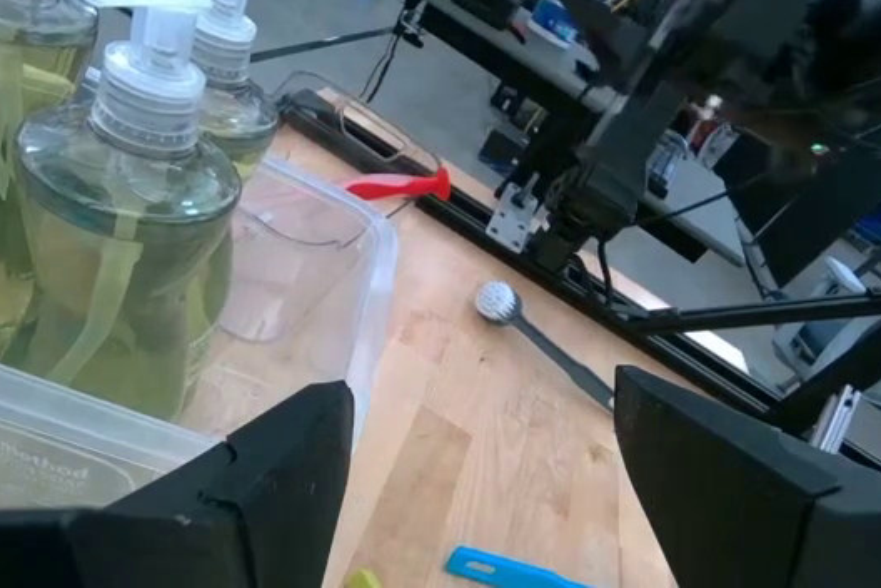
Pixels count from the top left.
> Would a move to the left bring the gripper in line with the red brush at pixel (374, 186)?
Yes
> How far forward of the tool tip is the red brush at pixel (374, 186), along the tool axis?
37.6 centimetres
